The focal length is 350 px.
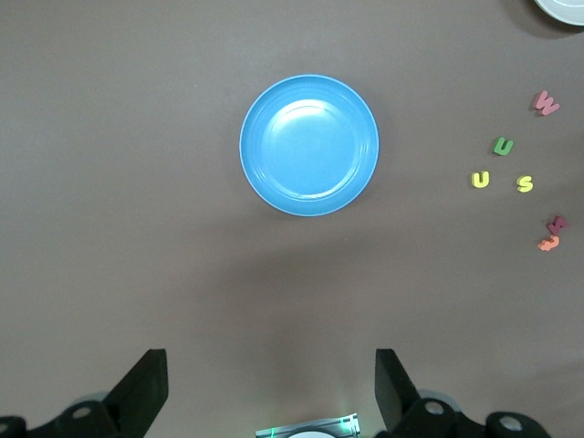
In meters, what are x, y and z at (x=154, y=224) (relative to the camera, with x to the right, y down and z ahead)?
(-0.218, 0.003, 0.549)

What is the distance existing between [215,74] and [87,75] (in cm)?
17.9

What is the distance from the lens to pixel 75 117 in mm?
504

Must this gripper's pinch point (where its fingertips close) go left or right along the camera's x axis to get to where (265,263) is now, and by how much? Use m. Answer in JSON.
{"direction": "left", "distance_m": 0.036}

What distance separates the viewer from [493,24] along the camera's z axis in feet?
1.59

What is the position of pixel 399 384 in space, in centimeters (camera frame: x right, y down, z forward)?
(3.5, 5.5, 11.9)

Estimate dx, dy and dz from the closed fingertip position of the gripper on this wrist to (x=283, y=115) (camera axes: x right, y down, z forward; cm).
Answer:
(-0.6, -21.6, 34.0)

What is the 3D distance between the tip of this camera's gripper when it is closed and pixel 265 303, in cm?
43.2

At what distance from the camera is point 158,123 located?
50.9 cm

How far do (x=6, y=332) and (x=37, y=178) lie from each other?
0.915 feet

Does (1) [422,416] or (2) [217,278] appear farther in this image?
(2) [217,278]

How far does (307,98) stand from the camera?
19.58 inches

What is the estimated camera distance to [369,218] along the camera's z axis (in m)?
0.56

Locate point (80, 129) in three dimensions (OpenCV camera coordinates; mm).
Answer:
(-310, -136, 508)

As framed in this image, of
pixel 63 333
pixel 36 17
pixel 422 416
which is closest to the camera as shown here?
pixel 422 416

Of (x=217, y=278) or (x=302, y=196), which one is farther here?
(x=217, y=278)

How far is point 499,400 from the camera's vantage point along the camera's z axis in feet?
2.15

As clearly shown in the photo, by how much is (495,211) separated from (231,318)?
0.46 metres

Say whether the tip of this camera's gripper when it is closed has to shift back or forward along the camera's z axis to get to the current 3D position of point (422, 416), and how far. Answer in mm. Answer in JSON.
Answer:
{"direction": "back", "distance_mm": 64}

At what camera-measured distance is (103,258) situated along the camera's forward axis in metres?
0.56

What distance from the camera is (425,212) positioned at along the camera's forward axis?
0.56 m

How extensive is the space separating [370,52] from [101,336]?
62.2cm

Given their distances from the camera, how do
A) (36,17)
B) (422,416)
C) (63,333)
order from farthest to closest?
(63,333) → (36,17) → (422,416)

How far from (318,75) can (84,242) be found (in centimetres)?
43.6

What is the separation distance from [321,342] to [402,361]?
5.99 inches

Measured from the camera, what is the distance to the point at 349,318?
60.1cm
